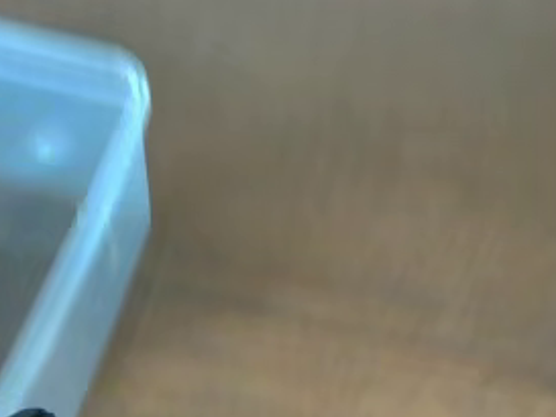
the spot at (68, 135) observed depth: 312 mm
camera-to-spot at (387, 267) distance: 343 mm
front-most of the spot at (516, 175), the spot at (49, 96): the spot at (49, 96)
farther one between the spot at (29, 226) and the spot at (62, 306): the spot at (29, 226)
